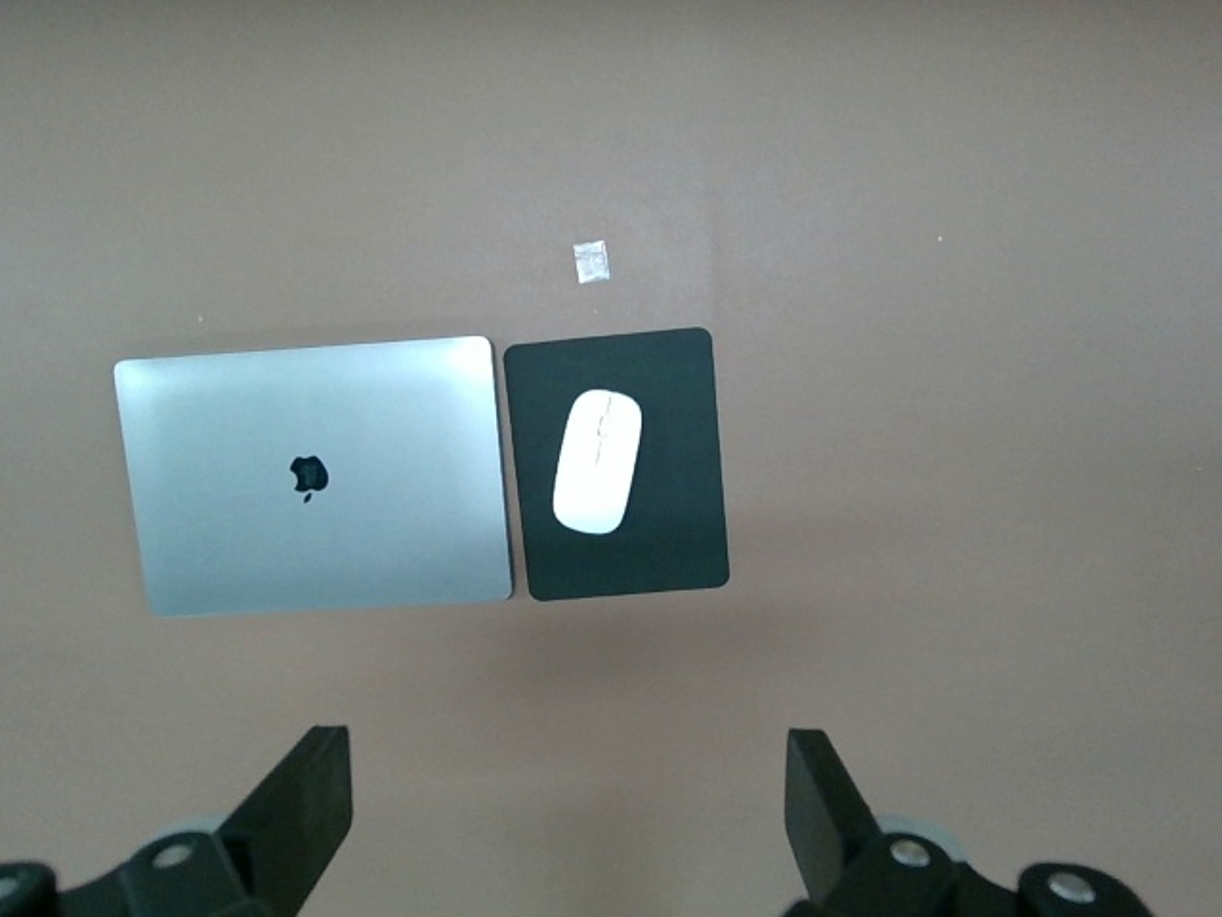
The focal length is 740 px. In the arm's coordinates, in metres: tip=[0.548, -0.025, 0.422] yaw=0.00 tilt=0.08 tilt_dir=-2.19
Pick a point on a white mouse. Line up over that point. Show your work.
White mouse: at (596, 467)
Spot straight below the gripper: (629, 463)
Offset right in the image ≈ -0.025 m
Offset up in the image ≈ -0.002 m
Image right, in the arm's axes = (cos(yaw), sin(yaw)) = (cos(0.00), sin(0.00)) = (1.000, 0.000)
Image up, in the arm's axes = (-sin(yaw), cos(yaw)) = (0.000, 1.000)
Move = offset right × image right + offset up × image up = -0.025 × (1.000, 0.000) + (-0.002) × (0.000, 1.000) = (-0.025, -0.002) m
New position = tip + move = (0.548, -0.025) + (-0.025, -0.002) = (0.523, -0.027) m
Distance to move = √((-0.025)² + (-0.002)²) = 0.025 m
Lined up to begin with (within 0.02 m)? 0.025 ≥ 0.02, so no
